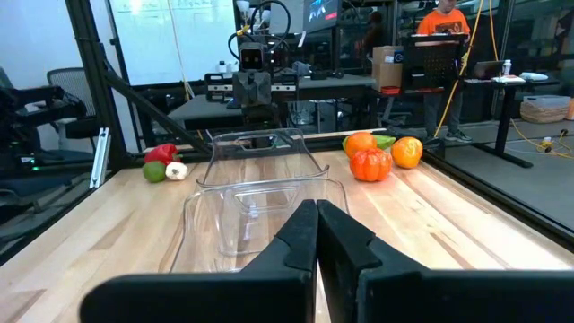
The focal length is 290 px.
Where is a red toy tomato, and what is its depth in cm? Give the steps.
Pixel: (371, 161)
Edge pixels: (351, 165), (391, 165)
Size in pixels = 391 - 351 = 40 px
Physical size ≈ 7.9 cm
Distance = focal length * physical size / size in pixels = 290 * 7.9 / 40 = 57.3 cm
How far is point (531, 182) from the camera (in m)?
2.093
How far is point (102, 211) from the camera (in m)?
0.526
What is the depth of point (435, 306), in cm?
3.6
